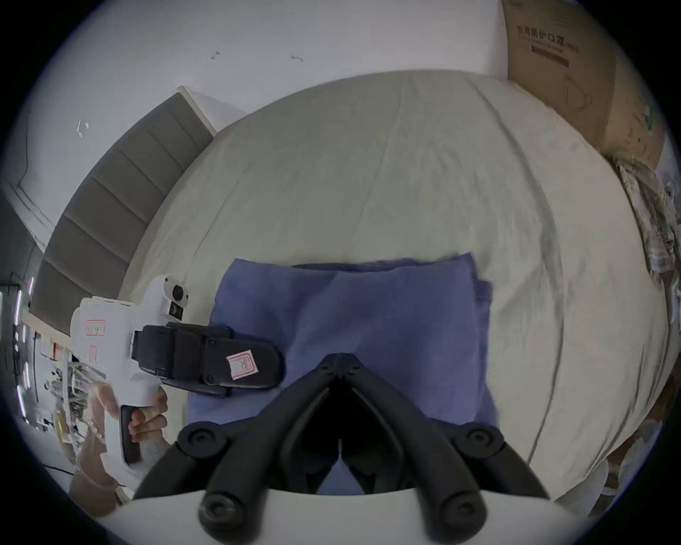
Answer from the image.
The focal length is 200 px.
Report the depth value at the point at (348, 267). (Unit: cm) 18.2 cm
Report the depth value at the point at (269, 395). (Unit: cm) 13.8 cm
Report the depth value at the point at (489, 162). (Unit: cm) 19.2 cm
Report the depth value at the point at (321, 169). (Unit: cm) 26.7 cm
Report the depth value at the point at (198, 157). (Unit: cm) 65.4 cm
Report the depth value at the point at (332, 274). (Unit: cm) 16.9 cm
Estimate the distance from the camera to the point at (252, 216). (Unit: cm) 26.7 cm
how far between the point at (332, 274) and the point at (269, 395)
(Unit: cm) 11.5 cm
